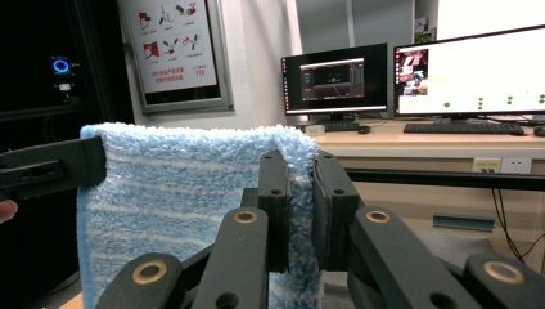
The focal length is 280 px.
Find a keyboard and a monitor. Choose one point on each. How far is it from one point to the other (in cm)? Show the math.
Keyboard: pixel (485, 128), depth ~ 118.3 cm
Monitor: pixel (465, 77), depth ~ 127.9 cm
Offset in the image plane ~ 24.1 cm
Depth offset = 127.9 - 118.3 = 9.6 cm
Total distance = sqrt(offset in the image plane**2 + depth offset**2) = sqrt(24.1**2 + 9.6**2) = 25.9 cm
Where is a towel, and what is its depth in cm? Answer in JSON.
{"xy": [180, 170], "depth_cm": 13.2}
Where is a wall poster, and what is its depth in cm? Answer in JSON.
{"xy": [175, 27], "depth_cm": 143.2}
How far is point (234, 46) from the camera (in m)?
1.341
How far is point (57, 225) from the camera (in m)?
1.456
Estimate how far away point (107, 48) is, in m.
1.365
